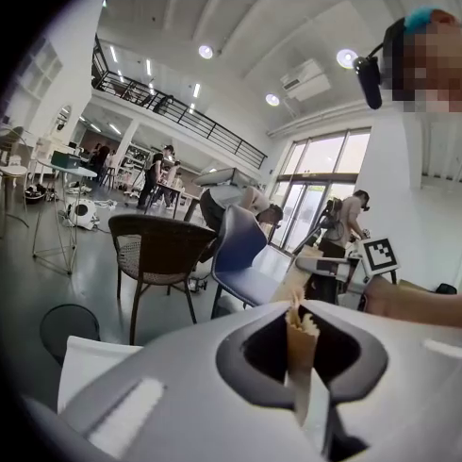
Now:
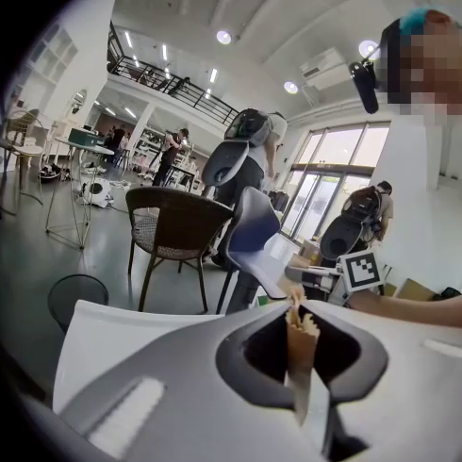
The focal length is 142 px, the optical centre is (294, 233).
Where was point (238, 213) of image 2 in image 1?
[221, 233]
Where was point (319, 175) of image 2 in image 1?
[304, 185]
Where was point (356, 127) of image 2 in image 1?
[338, 135]
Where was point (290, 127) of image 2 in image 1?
[274, 139]
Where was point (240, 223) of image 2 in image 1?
[225, 243]
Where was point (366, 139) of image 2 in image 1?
[348, 146]
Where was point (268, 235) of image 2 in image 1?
[255, 251]
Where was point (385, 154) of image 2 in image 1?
[367, 159]
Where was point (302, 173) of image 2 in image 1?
[288, 184]
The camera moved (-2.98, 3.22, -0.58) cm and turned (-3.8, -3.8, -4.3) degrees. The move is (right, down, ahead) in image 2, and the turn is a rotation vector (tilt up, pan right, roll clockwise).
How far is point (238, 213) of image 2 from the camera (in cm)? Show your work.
Match in image 1: (221, 233)
Lens distortion: small
Corrected for the turn = (221, 233) rotated by (3.8, 3.8, 4.3) degrees = (233, 219)
Disparity in y = 219 - 213 = 6 px, too small to triangulate
Estimated depth ~ 69.4 cm
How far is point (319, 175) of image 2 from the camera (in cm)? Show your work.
Match in image 1: (304, 185)
Lens distortion: small
Corrected for the turn = (304, 185) rotated by (3.8, 3.8, 4.3) degrees = (318, 175)
Disparity in x = 318 - 319 = -1 px, too small to triangulate
Estimated depth ~ 417.1 cm
